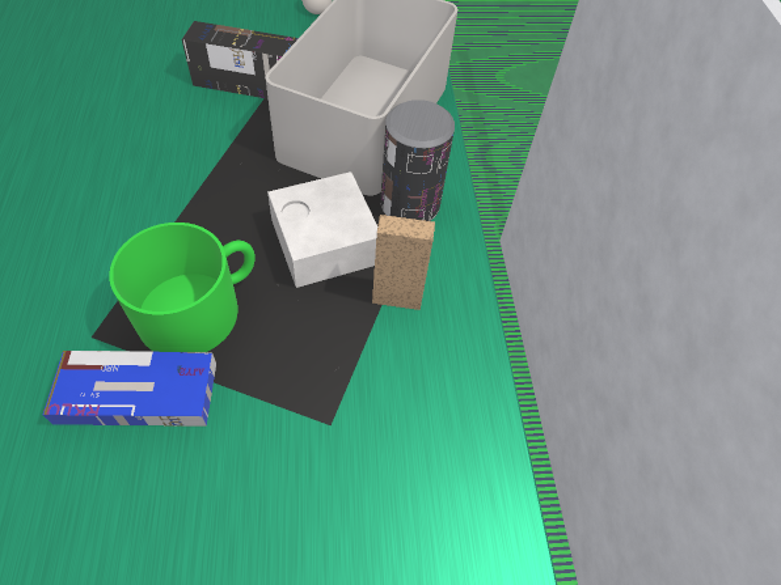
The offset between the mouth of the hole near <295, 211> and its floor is 4 millimetres.
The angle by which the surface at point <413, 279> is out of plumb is 0 degrees.
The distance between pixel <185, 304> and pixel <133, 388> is 102 millimetres.
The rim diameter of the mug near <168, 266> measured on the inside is 92 millimetres.
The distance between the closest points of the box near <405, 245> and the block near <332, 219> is 25 millimetres.
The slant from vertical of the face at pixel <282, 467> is 90 degrees.
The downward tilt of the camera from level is 57 degrees.
